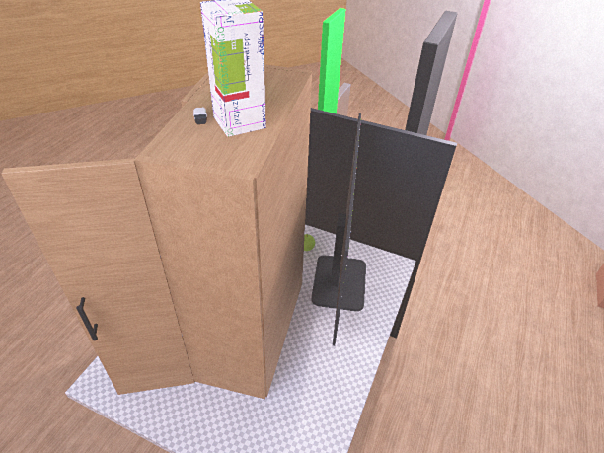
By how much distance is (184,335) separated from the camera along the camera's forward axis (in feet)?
3.482

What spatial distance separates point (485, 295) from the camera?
2539 millimetres

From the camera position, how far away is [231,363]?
1.100m

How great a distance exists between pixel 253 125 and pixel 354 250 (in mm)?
899

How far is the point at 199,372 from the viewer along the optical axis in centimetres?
117.4

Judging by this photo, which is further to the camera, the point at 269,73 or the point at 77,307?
the point at 269,73

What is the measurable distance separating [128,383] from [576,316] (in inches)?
92.39

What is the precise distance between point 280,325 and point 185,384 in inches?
12.10

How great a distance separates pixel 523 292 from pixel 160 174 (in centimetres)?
241.6

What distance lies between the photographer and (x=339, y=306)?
1.088 m

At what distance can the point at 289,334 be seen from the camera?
133.8 centimetres

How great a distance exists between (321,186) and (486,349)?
4.062ft

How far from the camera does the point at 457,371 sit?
2188mm

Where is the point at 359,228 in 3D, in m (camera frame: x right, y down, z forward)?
(0.251, 0.008, 1.940)

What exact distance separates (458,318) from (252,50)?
2.100 meters

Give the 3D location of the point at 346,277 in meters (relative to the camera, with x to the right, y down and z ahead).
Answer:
(0.150, 0.171, 1.493)

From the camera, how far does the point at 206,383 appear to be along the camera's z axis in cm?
120.8

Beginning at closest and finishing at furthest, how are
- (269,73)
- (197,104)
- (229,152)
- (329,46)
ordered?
1. (229,152)
2. (197,104)
3. (269,73)
4. (329,46)

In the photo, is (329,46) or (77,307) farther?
(329,46)

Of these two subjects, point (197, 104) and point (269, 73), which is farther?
point (269, 73)

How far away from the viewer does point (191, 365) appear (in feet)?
3.800

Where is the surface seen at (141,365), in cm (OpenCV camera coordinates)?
(-40.0, 34.7, 110.8)

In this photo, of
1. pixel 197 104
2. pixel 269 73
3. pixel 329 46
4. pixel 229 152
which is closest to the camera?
pixel 229 152
